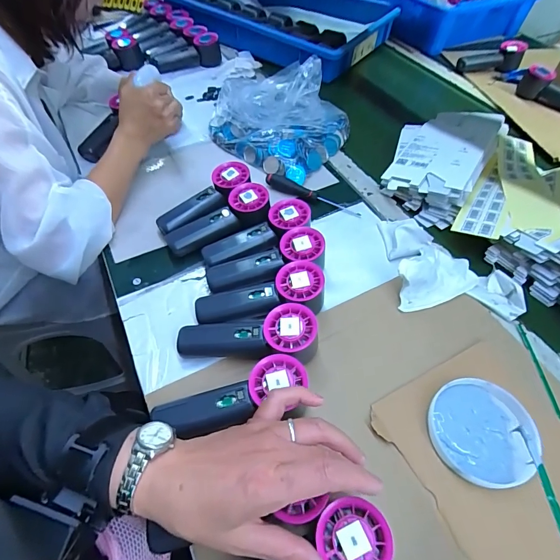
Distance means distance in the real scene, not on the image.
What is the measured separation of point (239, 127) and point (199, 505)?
1.965 feet

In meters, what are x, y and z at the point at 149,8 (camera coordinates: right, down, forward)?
(-0.355, -0.737, 0.985)

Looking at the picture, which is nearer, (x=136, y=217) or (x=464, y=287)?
(x=464, y=287)

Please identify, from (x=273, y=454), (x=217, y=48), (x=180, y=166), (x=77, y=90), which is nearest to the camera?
(x=273, y=454)

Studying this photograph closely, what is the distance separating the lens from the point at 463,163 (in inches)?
22.47

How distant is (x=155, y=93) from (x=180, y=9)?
575mm

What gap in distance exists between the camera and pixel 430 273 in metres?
0.45

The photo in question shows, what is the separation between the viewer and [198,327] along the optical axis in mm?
411

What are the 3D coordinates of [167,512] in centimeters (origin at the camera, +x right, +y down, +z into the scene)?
(-7.9, 16.2, 25.3)

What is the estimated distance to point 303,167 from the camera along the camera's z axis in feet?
2.03

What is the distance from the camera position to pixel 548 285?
48.3 cm

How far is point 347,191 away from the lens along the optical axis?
60.8 centimetres

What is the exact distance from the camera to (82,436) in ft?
0.92

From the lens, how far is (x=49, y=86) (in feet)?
2.29

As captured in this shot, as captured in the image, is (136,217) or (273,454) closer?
(273,454)

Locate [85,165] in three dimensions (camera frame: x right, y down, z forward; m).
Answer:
(-0.353, -0.208, 0.659)

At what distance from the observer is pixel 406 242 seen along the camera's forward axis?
513 millimetres

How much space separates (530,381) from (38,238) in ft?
1.97

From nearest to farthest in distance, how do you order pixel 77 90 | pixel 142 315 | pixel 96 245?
pixel 142 315, pixel 96 245, pixel 77 90

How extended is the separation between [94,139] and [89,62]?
22.0 cm

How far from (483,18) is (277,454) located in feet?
4.03

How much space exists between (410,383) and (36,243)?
18.77 inches

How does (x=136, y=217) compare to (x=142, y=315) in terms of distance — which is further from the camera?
(x=136, y=217)
